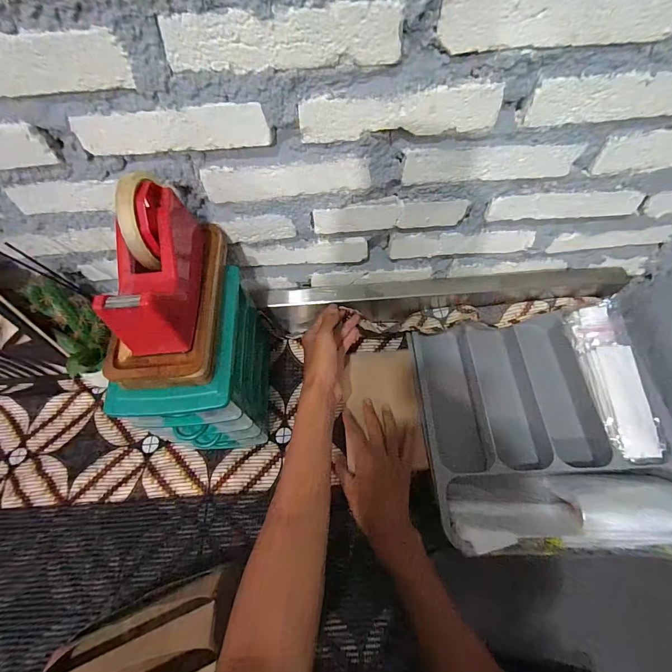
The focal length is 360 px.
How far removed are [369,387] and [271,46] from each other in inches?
16.40

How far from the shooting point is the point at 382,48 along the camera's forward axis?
0.297 metres

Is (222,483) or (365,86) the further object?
(222,483)

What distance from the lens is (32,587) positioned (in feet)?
1.554

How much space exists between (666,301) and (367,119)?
0.567 meters

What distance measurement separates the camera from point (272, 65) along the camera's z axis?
30.3cm

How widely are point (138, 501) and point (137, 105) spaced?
0.501 meters

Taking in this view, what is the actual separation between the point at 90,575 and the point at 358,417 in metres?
0.419

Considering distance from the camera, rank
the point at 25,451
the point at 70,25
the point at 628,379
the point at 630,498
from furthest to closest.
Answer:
the point at 25,451, the point at 628,379, the point at 630,498, the point at 70,25

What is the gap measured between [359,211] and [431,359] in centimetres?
30.4

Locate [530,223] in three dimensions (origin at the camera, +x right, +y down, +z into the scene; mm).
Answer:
(263, -153, 483)

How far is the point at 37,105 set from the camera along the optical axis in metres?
0.321

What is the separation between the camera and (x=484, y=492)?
509mm

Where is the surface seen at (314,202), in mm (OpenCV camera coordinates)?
(-26, -161, 430)

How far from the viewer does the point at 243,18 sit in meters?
0.276

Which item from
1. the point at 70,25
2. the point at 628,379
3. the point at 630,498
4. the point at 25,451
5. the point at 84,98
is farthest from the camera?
the point at 25,451

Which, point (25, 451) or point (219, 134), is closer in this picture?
point (219, 134)

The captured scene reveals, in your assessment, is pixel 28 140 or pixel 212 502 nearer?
pixel 28 140

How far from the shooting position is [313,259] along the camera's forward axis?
526 millimetres

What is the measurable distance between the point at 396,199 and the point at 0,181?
0.437 meters

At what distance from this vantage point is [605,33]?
0.983ft

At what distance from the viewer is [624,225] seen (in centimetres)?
49.1

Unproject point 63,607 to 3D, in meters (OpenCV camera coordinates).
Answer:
(-0.353, 0.352, 0.461)
